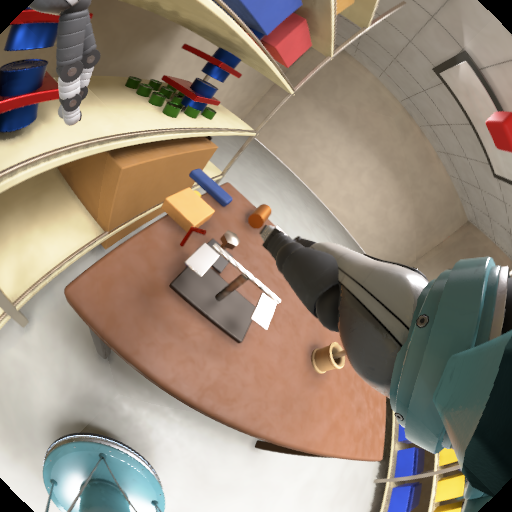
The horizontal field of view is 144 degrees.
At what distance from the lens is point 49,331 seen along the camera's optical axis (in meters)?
0.541

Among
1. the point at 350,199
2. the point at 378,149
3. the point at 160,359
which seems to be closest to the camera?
the point at 160,359

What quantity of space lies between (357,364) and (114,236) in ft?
3.846

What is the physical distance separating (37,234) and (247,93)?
4.267 meters

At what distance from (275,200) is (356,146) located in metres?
2.821

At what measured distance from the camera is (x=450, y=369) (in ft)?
0.066

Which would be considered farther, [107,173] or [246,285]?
[107,173]

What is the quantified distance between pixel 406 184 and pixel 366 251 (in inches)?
84.49

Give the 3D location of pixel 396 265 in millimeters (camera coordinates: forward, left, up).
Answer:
(69, -57, -4)

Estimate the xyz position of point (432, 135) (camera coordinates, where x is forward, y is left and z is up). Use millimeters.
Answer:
(2670, -3826, 2612)

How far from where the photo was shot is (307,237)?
286.5cm

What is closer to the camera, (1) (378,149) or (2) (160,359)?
(2) (160,359)

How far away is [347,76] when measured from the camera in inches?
116.69

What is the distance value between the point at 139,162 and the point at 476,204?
18.914 feet

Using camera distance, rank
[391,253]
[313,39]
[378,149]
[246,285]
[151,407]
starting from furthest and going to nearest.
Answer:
[391,253] → [378,149] → [313,39] → [151,407] → [246,285]

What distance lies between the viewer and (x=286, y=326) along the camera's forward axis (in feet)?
1.640

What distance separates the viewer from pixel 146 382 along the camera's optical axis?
2.452ft

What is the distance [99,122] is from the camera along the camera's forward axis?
0.443m

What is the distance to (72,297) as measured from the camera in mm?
223

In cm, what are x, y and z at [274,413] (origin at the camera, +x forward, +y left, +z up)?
(33.0, -3.8, -32.2)

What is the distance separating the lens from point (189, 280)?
379 millimetres

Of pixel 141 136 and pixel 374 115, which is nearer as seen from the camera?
pixel 141 136

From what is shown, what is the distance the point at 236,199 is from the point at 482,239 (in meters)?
5.946
